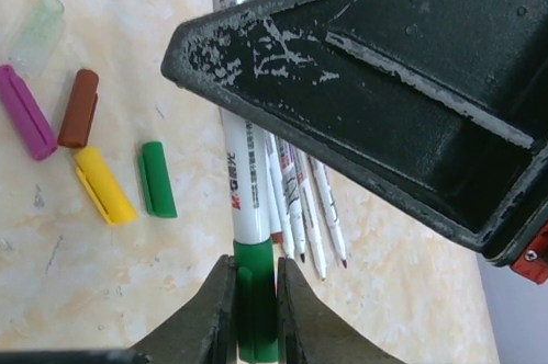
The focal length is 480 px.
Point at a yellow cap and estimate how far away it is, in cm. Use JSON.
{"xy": [115, 208], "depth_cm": 22.8}
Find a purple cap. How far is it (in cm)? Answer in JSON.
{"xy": [9, 87], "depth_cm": 20.0}
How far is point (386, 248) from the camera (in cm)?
45.4
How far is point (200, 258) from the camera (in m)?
0.27
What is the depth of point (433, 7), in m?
0.10
